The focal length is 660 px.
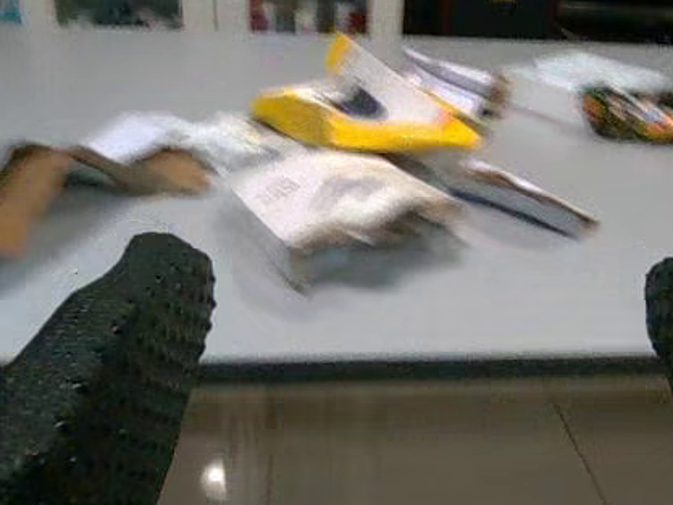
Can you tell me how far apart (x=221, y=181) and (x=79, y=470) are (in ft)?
1.266

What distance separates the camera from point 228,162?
1.481ft

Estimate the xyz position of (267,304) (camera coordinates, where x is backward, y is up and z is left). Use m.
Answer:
(-0.319, -0.025, 0.033)

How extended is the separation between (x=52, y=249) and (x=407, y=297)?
0.621 ft

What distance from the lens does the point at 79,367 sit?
67 millimetres

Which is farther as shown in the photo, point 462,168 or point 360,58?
point 360,58

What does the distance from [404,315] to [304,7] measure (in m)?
1.102

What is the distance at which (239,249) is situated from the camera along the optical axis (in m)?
0.363

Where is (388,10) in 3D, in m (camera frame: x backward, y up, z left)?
(-1.242, 0.470, -0.100)

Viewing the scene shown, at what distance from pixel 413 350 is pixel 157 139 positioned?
0.822 feet

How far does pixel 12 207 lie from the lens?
0.343 m

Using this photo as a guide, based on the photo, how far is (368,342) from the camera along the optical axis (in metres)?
0.294

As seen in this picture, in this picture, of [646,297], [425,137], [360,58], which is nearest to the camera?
[646,297]

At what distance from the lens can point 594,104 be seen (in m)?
0.536

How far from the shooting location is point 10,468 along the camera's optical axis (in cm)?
5.8

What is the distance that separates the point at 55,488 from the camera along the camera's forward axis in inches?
2.41

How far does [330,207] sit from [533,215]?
0.453 feet

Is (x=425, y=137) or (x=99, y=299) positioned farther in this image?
(x=425, y=137)

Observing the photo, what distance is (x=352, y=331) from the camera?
11.85 inches

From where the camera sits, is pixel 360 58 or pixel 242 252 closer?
pixel 242 252

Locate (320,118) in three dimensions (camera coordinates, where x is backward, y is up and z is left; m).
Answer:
(-0.433, 0.089, 0.010)

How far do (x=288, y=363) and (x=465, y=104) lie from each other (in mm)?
365

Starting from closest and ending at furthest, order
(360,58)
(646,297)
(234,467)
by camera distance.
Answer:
1. (646,297)
2. (360,58)
3. (234,467)
